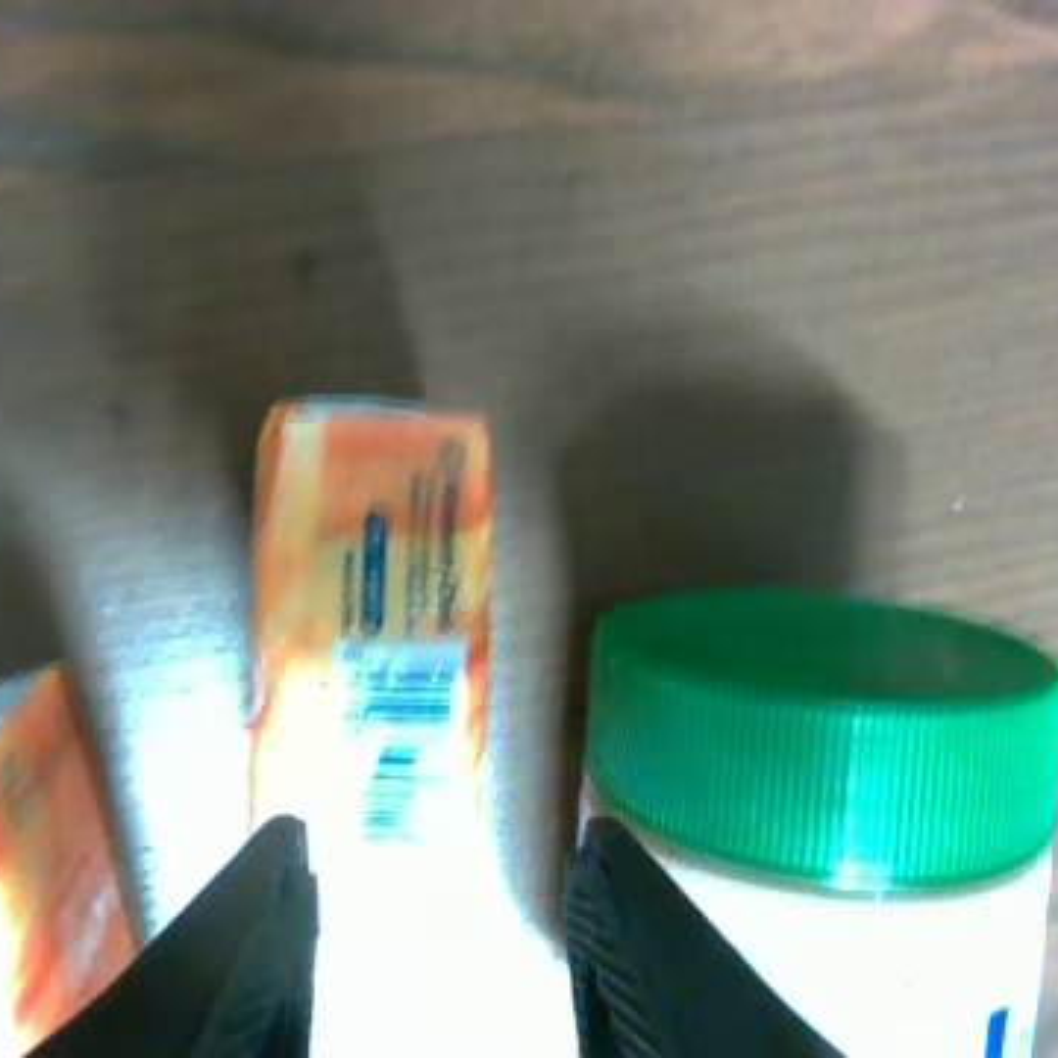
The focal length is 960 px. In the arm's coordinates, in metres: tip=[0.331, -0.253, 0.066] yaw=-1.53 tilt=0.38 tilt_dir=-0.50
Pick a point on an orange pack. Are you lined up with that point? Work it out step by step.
Orange pack: pixel (371, 548)
Spot straight below the gripper: (389, 784)
Error right in the picture ≈ -0.003 m
Error up in the picture ≈ 0.029 m
Picture right, in the arm's axes = (cos(yaw), sin(yaw)) = (cos(-1.53), sin(-1.53)) = (0.041, -0.999)
Picture up, in the arm's axes = (-sin(yaw), cos(yaw)) = (0.999, 0.041)
Move = error right × picture right + error up × picture up = -0.003 × (0.041, -0.999) + 0.029 × (0.999, 0.041) = (0.029, 0.004) m
Target = tip + move = (0.331, -0.253) + (0.029, 0.004) = (0.360, -0.249) m
Distance to move = √(0.029² + 0.004²) = 0.029 m
Lined up (within 0.02 m)? 0.029 ≥ 0.02, so no
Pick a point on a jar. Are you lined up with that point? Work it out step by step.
Jar: pixel (827, 739)
Spot straight below the gripper: (389, 784)
Error right in the picture ≈ 0.051 m
Error up in the picture ≈ 0.006 m
Picture right, in the arm's axes = (cos(yaw), sin(yaw)) = (cos(-1.53), sin(-1.53)) = (0.041, -0.999)
Picture up, in the arm's axes = (-sin(yaw), cos(yaw)) = (0.999, 0.041)
Move = error right × picture right + error up × picture up = 0.051 × (0.041, -0.999) + 0.006 × (0.999, 0.041) = (0.008, -0.051) m
Target = tip + move = (0.331, -0.253) + (0.008, -0.051) = (0.339, -0.304) m
Distance to move = √(0.008² + (-0.051)²) = 0.052 m
Lined up (within 0.02 m)? 0.052 ≥ 0.02, so no
